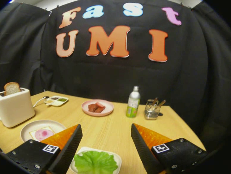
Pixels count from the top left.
I'm trying to tell which is farther from the camera, the green-labelled bottle at (133, 102) or the small sauce dish at (57, 100).
Answer:
The small sauce dish
What depth does the camera see pixel (54, 121) at? A rough figure will do.
Answer:
Approx. 0.33 metres
how far away is pixel (93, 104) from the camera in this shot
A rough figure will do.
Answer:
Approx. 0.56 metres
Tell me the distance from the viewpoint to pixel (184, 81). A rough figure will do.
Answer:
Approx. 0.68 metres
Quick one: pixel (145, 16) or pixel (42, 54), which is farther out from the camera?
Answer:
Pixel (42, 54)
What distance is pixel (62, 33) from the camera at? A rough figure will do.
Answer:
Approx. 0.80 metres
The green-labelled bottle at (133, 102) is how far from the small sauce dish at (57, 100)? A rough figure will do.
Answer:
Approx. 0.50 metres
distance from camera to pixel (159, 116)? A rough figure will do.
Answer:
Approx. 0.49 metres
